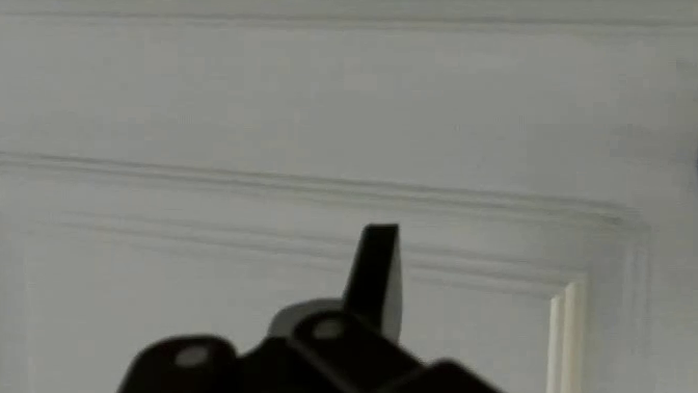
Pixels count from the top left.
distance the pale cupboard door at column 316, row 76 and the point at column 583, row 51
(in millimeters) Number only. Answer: 84
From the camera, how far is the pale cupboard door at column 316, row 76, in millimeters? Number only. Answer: 243
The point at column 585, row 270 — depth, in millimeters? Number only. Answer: 216
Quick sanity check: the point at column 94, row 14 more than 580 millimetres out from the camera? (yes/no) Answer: No.
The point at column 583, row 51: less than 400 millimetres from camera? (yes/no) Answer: Yes.
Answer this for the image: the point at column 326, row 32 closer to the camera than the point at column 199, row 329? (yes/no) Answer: Yes.
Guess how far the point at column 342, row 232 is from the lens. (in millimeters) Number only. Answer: 248
